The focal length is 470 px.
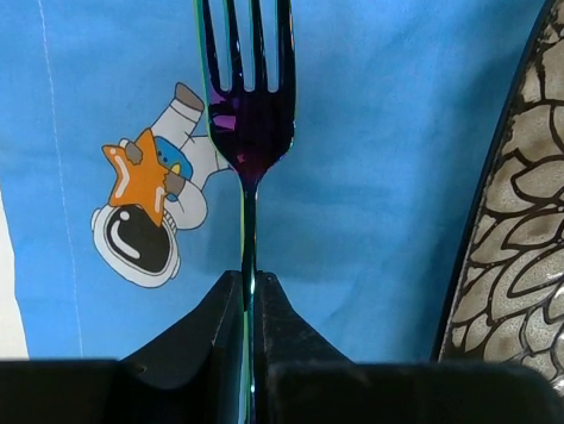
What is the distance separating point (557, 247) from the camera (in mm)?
123

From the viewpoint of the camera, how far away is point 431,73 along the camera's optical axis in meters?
0.126

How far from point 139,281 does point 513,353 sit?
13.1 cm

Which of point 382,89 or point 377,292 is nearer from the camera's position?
point 382,89

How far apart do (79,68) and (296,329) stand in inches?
4.65

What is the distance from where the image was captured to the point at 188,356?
0.079 m

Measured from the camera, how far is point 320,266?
0.154m

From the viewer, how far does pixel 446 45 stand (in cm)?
12.3

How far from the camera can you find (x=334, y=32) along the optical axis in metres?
0.129

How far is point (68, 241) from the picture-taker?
0.182 m

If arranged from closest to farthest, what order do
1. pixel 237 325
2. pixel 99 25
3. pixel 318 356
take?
pixel 318 356 → pixel 237 325 → pixel 99 25

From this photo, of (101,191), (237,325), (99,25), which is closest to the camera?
(237,325)

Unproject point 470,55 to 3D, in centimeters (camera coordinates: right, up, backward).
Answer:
(4.8, 4.0, -12.2)

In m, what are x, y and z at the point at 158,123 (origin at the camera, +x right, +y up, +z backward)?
(-0.041, 0.029, -0.153)

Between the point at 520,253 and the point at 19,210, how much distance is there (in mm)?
180

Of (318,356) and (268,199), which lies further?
(268,199)

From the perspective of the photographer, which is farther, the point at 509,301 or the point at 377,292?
the point at 377,292

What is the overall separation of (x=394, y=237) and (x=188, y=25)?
89mm

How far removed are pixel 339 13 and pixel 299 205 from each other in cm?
5.6

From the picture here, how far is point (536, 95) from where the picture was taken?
102mm

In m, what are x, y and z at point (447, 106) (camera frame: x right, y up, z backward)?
(0.045, 0.028, -0.128)

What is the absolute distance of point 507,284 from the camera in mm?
126

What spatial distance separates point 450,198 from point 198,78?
8.4cm
